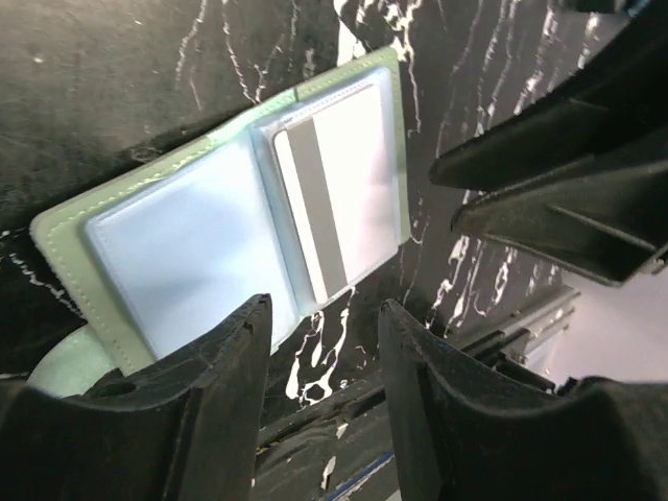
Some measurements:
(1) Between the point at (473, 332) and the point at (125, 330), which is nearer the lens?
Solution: The point at (125, 330), by the look of it.
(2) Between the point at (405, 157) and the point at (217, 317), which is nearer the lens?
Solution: The point at (217, 317), by the look of it.
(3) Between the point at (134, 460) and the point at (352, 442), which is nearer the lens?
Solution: The point at (134, 460), by the look of it.
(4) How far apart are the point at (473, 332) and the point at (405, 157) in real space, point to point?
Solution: Somewhere around 23.7 cm.
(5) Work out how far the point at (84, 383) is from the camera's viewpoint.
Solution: Roughly 14.7 cm from the viewpoint.
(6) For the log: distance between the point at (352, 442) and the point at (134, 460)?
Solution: Straight line: 29.1 cm.
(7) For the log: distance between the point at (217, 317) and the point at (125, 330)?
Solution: It's about 3.5 cm.
